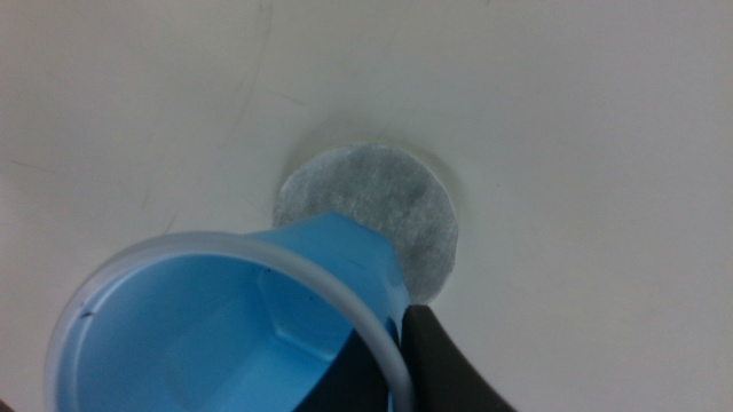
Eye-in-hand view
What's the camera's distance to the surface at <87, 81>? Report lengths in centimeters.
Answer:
25.5 cm from the camera.
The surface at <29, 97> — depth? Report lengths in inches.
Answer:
About 10.3 in from the camera.
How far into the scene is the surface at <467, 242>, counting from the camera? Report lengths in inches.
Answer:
Roughly 9.3 in.
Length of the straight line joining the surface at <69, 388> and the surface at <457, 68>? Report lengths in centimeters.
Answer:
I get 18.6 cm.
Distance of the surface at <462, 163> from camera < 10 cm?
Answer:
No
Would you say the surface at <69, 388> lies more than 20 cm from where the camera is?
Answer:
No
